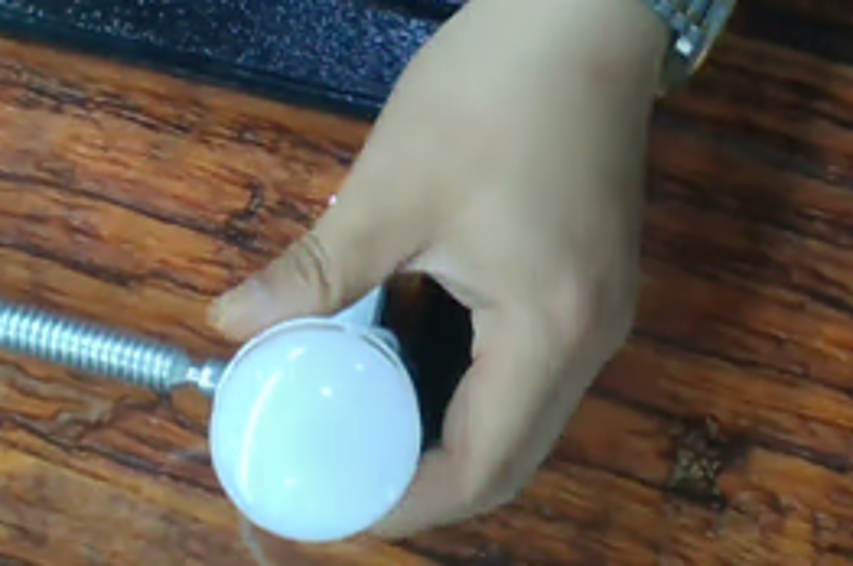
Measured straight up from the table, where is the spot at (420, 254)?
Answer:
10.5 cm.
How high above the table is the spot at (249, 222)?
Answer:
0.0 cm.
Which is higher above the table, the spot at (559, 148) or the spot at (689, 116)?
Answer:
The spot at (559, 148).
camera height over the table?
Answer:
44.1 cm.
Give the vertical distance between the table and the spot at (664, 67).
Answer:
10.2 cm.
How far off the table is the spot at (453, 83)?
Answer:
11.2 cm.
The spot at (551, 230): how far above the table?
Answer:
11.7 cm.
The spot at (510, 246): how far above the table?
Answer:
11.6 cm.
